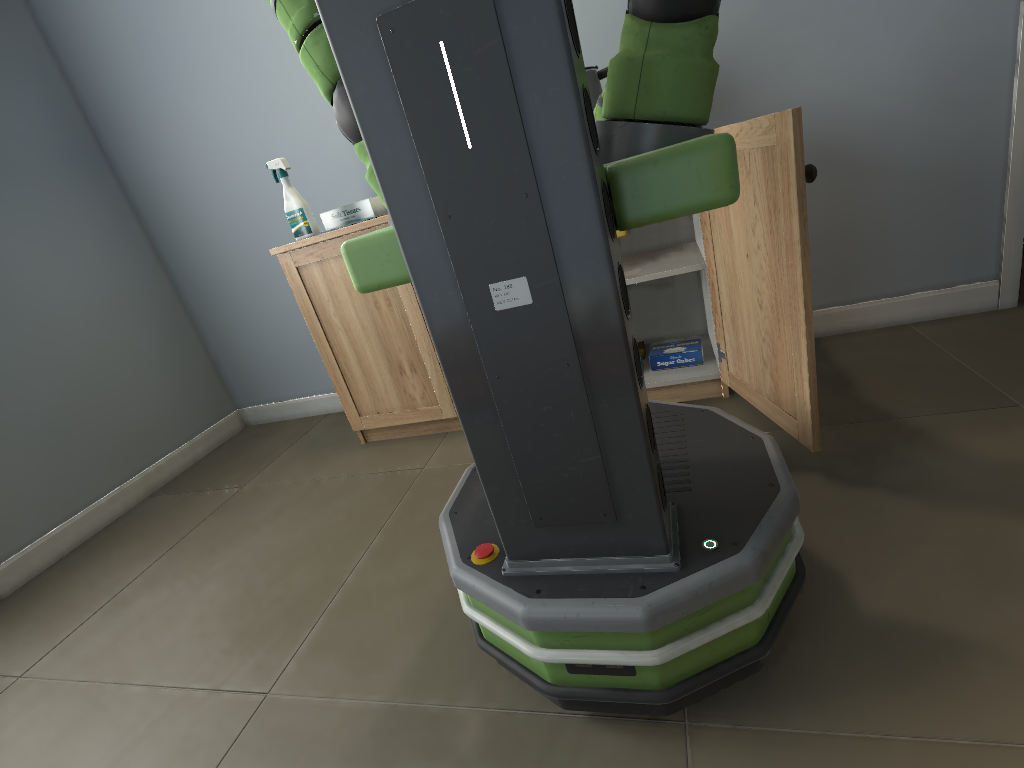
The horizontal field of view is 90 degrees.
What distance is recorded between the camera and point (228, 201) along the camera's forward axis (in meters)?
2.174

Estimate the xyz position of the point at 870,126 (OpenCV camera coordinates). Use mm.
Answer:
(1087, -781, 1545)

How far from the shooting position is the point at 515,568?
768mm

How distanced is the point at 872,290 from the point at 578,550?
1608 millimetres

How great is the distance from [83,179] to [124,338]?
669 millimetres

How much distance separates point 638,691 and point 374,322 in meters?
1.414

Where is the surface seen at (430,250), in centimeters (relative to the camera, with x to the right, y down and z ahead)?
(-9.5, -15.5, 59.3)

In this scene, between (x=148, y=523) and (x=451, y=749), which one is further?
(x=148, y=523)

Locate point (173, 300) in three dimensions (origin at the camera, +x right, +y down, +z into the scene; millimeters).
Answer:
(-1605, -396, 2416)

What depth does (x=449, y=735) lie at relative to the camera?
2.762ft

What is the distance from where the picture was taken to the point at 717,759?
70.6 cm

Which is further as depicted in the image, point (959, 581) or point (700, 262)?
point (700, 262)

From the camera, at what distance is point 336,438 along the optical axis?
2.189 meters

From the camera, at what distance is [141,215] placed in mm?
2309

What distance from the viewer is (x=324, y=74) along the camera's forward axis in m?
0.775

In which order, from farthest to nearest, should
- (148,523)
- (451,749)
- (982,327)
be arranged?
1. (148,523)
2. (982,327)
3. (451,749)

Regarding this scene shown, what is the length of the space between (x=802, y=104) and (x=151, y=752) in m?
2.294

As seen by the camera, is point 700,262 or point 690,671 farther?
point 700,262

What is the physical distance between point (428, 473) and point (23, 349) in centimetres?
155.4

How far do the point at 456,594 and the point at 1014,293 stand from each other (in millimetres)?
1949

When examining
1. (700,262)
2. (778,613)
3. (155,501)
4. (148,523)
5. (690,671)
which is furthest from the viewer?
(155,501)

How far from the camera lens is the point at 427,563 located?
1.261 meters

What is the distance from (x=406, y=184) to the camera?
567mm
